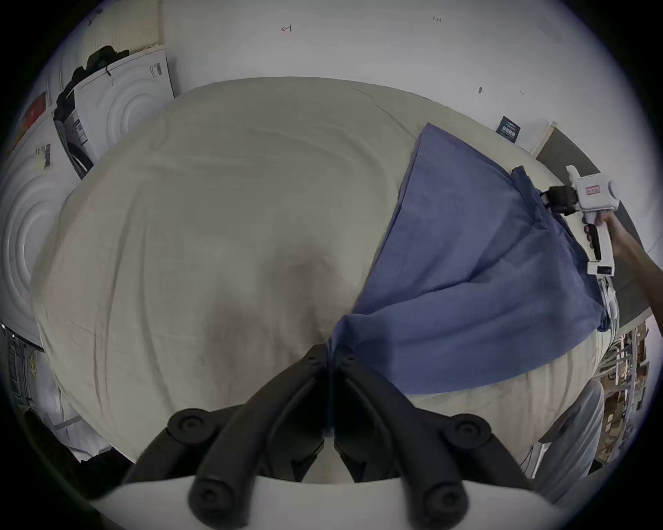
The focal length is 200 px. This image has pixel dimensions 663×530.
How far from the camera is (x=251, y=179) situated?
0.578ft

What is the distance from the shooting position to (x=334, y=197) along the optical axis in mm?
173

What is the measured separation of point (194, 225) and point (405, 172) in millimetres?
236

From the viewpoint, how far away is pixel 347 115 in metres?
0.285

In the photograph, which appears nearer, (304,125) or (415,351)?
(415,351)

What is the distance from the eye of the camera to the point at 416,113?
377 mm

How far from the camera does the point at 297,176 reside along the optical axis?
18.2 cm

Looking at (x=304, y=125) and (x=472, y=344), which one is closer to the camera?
(x=472, y=344)

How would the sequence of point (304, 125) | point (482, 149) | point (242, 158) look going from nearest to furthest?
point (242, 158) → point (304, 125) → point (482, 149)

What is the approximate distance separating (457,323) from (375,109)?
17.07 inches

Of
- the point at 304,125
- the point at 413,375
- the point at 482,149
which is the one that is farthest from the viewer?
the point at 482,149

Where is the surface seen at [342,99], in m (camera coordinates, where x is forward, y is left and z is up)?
(0.349, -0.025, 0.387)

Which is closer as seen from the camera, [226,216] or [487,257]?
[226,216]

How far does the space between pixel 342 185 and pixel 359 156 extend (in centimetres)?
6.3

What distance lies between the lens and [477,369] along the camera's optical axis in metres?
0.157

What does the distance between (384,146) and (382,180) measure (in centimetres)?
8.4

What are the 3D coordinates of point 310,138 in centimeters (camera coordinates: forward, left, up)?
(22.2, 2.8, 16.8)

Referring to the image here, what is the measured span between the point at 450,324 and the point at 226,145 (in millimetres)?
348

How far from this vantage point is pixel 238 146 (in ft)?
0.681

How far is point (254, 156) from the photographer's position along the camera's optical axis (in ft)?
0.643

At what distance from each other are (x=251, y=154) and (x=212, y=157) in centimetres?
5.5

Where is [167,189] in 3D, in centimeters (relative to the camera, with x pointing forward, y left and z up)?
(16.4, 19.1, 8.9)

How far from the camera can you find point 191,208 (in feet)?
0.505
